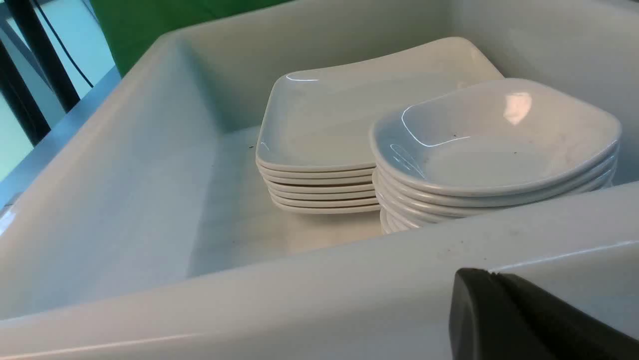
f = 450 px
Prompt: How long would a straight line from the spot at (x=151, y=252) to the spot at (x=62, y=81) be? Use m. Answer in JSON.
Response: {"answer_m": 0.873}

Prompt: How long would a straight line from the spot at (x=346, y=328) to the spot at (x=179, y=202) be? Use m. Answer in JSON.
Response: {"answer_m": 0.323}

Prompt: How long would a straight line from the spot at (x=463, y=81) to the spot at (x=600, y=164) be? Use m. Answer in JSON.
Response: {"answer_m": 0.260}

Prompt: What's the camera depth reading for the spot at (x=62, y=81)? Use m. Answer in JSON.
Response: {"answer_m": 1.036}

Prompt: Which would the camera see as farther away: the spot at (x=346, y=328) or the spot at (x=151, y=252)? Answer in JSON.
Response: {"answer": "spot at (x=151, y=252)"}

